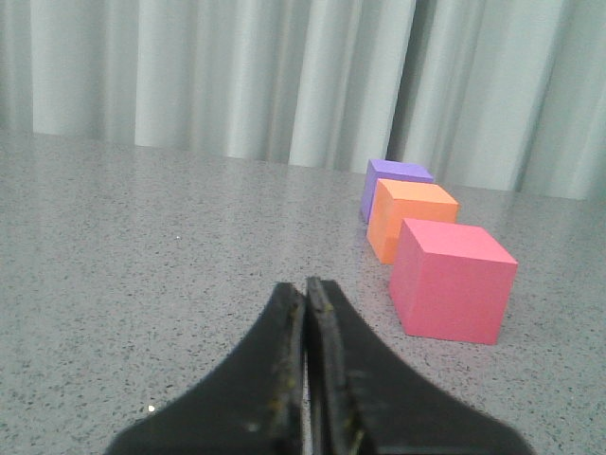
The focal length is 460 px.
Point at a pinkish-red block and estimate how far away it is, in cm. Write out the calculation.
Pixel: (453, 274)
Opposite edges: (392, 274), (510, 289)
Span in pixels = √((510 - 392)² + (289 - 274)²) = 119 px
Actual span ≈ 8.1 cm
Depth = focal length · actual span / span in pixels = 460 · 8.1 / 119 = 31.3 cm
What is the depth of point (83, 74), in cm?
67.8
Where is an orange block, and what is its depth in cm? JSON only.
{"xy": [399, 201], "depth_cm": 39.1}
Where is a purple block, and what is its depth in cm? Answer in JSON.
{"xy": [380, 168], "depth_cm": 49.6}
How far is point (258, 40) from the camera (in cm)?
66.0
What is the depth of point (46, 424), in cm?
20.3
